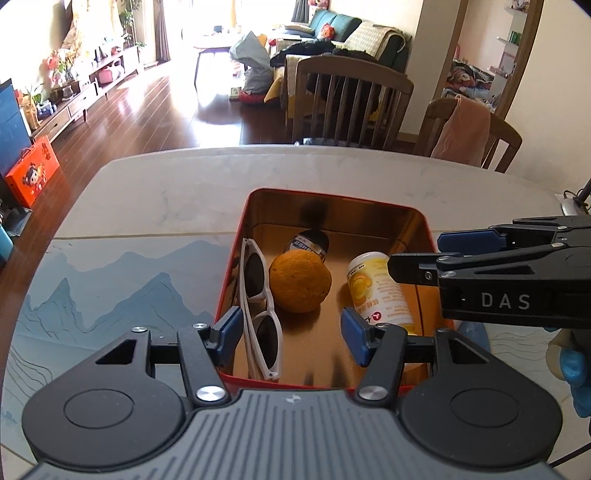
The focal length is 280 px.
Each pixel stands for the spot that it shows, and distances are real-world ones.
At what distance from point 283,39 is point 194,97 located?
1.08 m

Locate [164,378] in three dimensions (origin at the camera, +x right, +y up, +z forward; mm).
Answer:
(-111, -115, 202)

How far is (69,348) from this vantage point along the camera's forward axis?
19.8 cm

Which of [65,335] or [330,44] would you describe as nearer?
[65,335]

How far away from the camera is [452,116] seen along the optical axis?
0.73m

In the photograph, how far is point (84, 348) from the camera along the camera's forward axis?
20.2 cm

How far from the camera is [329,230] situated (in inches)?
12.07

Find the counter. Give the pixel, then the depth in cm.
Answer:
(155,184), 35.5 cm

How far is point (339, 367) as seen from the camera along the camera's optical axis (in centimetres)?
22.0

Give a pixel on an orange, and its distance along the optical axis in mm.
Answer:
(300, 280), 217 mm

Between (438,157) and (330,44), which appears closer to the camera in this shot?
(438,157)

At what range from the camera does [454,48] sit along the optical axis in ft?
4.39

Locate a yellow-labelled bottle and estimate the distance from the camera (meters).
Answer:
(380, 291), 0.216 meters

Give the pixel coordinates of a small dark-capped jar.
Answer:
(308, 243)

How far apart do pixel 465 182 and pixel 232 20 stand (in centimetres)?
449.7

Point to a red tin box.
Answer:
[236, 258]

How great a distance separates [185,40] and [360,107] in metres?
4.08

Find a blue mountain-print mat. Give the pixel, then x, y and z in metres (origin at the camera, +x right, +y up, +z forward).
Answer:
[110,280], at (-0.200, -0.038, 0.255)

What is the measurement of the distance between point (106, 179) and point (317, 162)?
0.34m

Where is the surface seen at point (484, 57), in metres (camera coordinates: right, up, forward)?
(2.928, 2.867, 2.667)

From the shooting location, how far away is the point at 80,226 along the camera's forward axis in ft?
0.97

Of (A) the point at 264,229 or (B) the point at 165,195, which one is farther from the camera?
(B) the point at 165,195

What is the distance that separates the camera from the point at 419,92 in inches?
65.70
